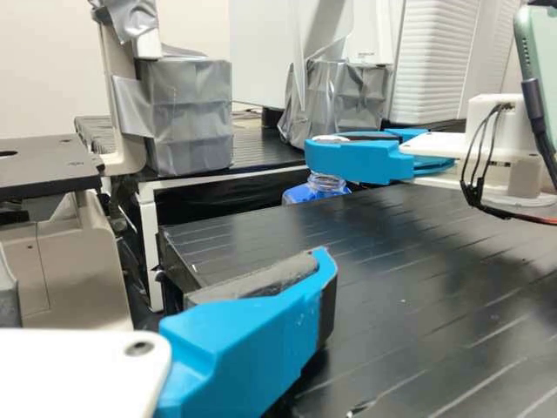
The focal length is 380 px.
the depth at the bottle at 324,185 in millimeters? Digits only.
Answer: 375
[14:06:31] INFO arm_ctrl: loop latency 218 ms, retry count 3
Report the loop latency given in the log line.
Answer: 218 ms
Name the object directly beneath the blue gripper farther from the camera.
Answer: a bottle
Quick one: depth of pixel 459,225 in millimeters? Digits only.
Answer: 291
Guess how far pixel 124,126 is from the lens. Use millimeters. Digits only.
Answer: 351
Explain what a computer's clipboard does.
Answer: It temporarily holds copied or cut data so it can be pasted elsewhere.
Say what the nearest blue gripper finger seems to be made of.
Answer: plastic
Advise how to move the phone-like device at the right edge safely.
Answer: Support it and move it gently so the attached cable isn't pulled.
Tell me the distance from the camera to pixel 327,27. Use millimeters. Digits only.
Answer: 528
